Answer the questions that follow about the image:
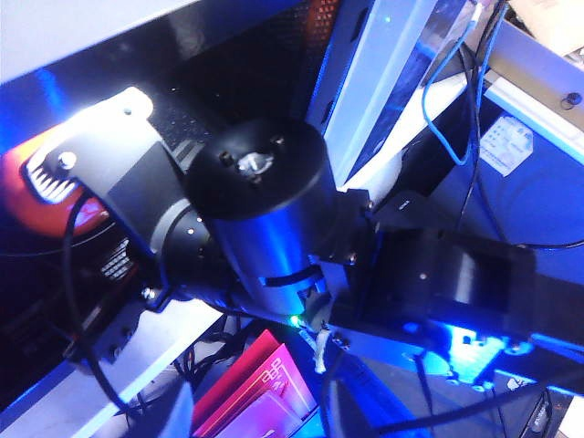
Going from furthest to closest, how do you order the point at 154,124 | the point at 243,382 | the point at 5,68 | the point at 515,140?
the point at 515,140
the point at 243,382
the point at 154,124
the point at 5,68

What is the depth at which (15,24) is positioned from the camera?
0.114 metres

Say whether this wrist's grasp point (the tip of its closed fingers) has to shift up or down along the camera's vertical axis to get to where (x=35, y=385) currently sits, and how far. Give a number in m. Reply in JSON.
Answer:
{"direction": "down", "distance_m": 0.065}

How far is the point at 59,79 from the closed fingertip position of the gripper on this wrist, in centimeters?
10.0

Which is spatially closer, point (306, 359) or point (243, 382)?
point (243, 382)

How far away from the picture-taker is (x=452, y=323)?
0.177m

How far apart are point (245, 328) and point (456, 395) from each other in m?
0.351

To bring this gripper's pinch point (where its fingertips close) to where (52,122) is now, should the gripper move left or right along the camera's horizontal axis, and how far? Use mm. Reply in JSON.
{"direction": "left", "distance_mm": 66}

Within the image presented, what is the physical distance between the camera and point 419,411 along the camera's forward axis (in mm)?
592

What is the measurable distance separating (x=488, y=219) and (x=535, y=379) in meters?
0.607

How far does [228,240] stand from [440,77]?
0.475m

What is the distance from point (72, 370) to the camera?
28.3cm

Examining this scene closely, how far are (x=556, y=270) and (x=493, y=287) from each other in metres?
0.617

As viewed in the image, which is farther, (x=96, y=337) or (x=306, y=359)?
(x=306, y=359)

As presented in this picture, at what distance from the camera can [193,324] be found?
0.321 metres

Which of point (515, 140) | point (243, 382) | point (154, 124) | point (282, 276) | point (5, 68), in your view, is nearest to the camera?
point (5, 68)

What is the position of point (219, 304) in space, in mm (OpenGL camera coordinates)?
(-46, -48, -235)

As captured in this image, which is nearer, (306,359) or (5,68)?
(5,68)

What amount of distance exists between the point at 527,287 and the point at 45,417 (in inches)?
11.63

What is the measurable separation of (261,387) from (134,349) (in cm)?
28.4

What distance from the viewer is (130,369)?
0.294 metres

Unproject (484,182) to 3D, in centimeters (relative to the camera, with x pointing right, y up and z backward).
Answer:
(31.0, 6.2, -69.7)

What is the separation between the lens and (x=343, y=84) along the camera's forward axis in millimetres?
319

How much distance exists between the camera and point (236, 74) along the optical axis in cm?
33.2

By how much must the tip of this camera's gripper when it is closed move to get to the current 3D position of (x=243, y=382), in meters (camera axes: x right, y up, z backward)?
(-0.062, -0.166, -0.427)

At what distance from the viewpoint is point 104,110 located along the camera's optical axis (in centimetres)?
21.0

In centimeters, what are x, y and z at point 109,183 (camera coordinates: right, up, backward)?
(-9.6, 1.8, -21.0)
